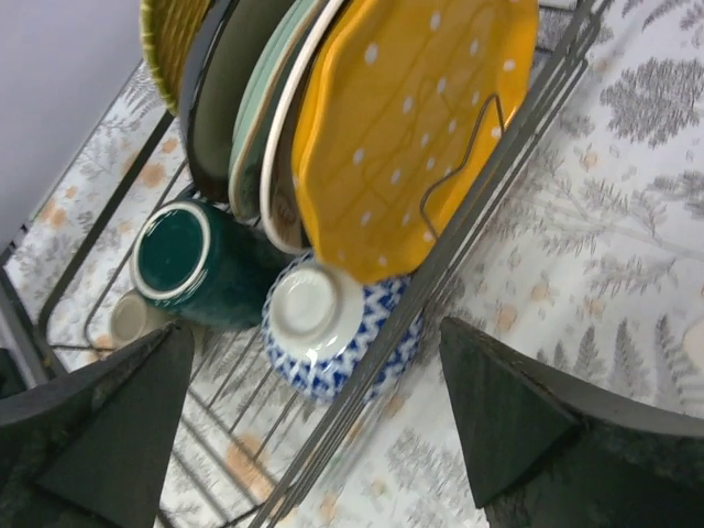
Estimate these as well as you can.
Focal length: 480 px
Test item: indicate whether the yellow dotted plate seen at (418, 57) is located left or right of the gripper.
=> Right!
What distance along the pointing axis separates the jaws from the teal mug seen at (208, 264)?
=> The teal mug seen at (208, 264) is 11.8 centimeters ahead.
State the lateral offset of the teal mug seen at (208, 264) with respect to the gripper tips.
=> 7.0 centimeters left, more or less.
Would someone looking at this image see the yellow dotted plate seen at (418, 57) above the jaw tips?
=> Yes.
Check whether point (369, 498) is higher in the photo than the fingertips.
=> No.
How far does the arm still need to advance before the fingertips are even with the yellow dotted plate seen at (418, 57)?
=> The yellow dotted plate seen at (418, 57): 15.4 centimeters.
